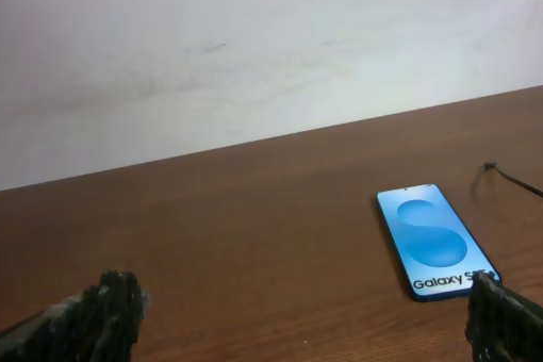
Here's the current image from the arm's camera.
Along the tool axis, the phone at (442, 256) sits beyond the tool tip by 18 cm.
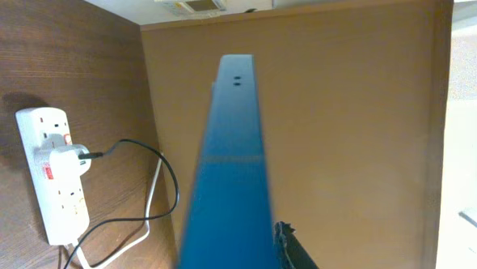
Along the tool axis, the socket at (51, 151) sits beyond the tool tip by 24 cm.
